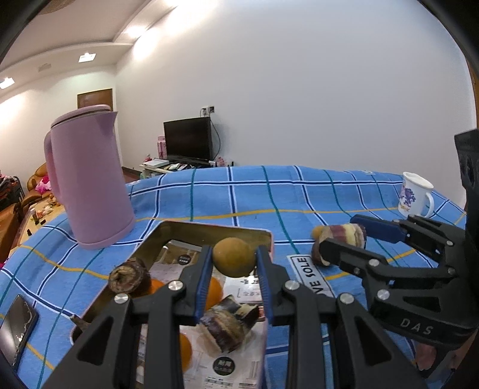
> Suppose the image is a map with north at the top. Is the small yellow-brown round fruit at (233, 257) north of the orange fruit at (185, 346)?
yes
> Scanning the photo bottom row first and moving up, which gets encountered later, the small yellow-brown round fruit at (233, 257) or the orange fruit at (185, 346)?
the small yellow-brown round fruit
